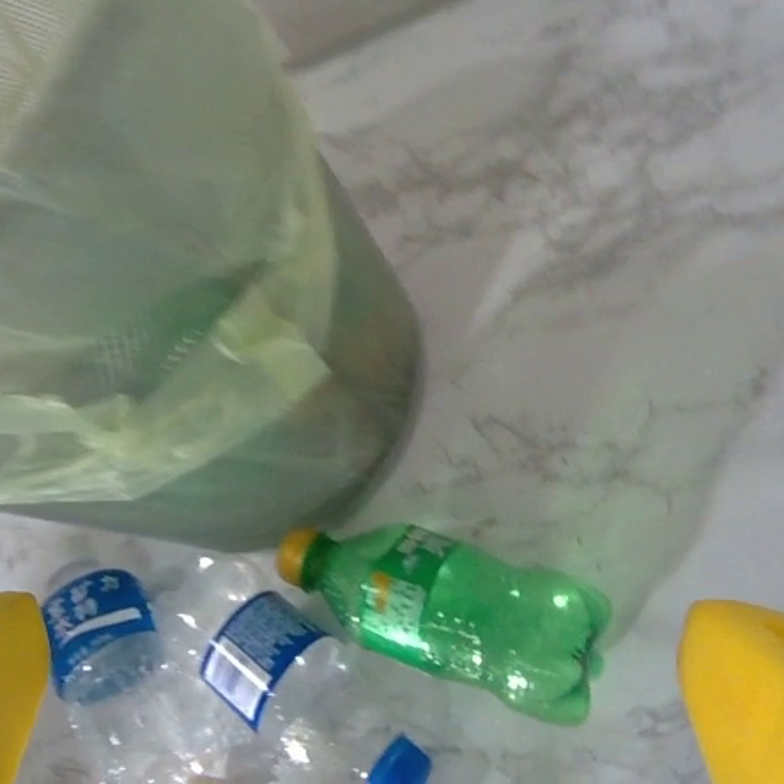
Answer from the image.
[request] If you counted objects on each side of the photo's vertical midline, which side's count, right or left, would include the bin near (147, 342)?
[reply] left
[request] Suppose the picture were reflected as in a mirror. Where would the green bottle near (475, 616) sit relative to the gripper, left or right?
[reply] left
